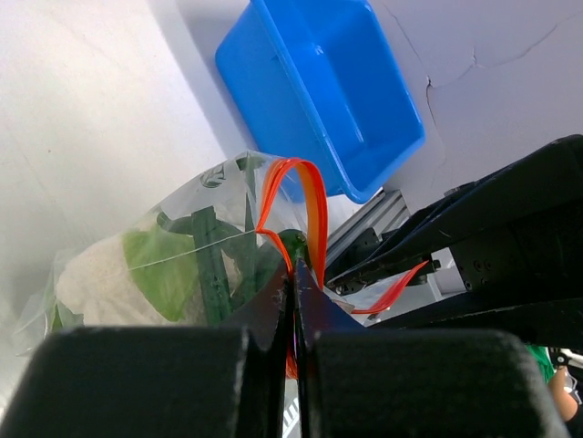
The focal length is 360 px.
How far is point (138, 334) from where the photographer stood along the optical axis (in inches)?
1.36

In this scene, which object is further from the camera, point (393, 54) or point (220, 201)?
point (393, 54)

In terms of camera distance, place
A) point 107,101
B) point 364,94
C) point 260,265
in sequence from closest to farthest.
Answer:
point 260,265 → point 107,101 → point 364,94

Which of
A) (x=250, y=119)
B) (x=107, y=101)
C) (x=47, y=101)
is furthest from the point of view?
(x=250, y=119)

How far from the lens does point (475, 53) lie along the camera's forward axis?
676mm

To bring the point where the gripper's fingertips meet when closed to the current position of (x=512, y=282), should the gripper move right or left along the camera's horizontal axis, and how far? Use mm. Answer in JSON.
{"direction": "right", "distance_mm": 97}

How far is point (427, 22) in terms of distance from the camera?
0.701m

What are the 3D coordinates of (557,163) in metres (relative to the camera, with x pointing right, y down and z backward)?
(0.100, -0.022, -0.134)

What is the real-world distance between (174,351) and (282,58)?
42.6 cm

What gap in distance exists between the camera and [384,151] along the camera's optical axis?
0.686 m

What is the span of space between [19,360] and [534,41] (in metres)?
0.837

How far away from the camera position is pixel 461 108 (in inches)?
28.45

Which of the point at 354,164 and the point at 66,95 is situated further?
the point at 354,164

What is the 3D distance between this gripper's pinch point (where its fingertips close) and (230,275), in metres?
0.040

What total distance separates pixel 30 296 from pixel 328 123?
0.557 m

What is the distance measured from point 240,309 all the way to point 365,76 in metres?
0.740

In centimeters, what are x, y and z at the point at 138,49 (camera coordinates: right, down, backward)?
(-18.3, -20.2, -41.4)

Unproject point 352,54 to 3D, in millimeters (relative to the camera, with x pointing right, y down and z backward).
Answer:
(119, -346, -733)

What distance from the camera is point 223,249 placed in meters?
0.176

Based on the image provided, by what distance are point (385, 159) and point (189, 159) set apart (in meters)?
0.338

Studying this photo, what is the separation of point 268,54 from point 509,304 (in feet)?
1.255

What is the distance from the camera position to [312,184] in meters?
0.166

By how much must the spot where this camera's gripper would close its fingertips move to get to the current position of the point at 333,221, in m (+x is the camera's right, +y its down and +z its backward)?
(0.070, -0.019, -0.476)

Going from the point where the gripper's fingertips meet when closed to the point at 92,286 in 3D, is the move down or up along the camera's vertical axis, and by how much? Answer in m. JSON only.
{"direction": "down", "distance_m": 0.025}

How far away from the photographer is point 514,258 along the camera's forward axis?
5.98 inches

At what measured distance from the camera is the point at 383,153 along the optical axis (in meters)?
0.679
